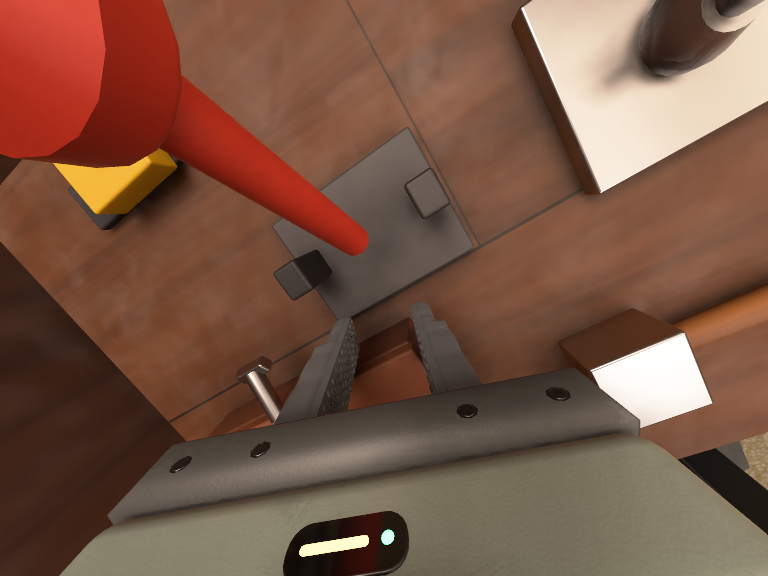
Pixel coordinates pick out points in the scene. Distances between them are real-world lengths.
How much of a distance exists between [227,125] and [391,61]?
149 millimetres

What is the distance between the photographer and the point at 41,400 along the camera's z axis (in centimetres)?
25.0

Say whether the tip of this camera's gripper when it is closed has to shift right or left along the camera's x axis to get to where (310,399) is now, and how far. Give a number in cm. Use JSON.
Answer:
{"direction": "left", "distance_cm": 2.7}

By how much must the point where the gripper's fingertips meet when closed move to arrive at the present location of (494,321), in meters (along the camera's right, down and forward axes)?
(0.084, -0.001, 0.023)

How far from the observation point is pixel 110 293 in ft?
0.777

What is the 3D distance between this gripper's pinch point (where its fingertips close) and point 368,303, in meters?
0.022

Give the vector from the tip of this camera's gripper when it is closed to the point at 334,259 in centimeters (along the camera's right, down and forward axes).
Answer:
(-3.5, -4.6, 0.4)

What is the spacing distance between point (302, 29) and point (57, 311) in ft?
1.219

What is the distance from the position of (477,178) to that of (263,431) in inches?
7.09

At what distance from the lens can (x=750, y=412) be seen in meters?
0.206

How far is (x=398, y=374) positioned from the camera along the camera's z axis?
0.159 meters

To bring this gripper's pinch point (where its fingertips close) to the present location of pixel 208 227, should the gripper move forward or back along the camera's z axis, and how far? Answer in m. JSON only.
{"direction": "forward", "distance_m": 0.026}

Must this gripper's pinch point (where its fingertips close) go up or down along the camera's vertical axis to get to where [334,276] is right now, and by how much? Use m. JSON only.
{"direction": "up", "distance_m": 0.034}

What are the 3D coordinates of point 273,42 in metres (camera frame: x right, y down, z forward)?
(-0.069, -0.153, 0.170)

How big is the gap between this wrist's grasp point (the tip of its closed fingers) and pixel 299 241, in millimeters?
83

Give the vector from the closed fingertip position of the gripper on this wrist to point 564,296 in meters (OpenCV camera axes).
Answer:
(0.129, -0.020, 0.012)

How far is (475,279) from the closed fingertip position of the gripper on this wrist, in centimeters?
7.5

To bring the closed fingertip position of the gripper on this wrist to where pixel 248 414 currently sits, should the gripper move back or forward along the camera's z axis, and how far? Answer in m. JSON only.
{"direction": "forward", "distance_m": 0.038}

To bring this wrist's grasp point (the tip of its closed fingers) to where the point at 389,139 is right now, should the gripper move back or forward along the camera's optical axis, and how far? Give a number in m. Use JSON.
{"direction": "back", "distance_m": 0.020}

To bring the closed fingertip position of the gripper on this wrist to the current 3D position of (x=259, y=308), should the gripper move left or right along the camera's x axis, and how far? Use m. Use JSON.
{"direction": "left", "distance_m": 0.103}
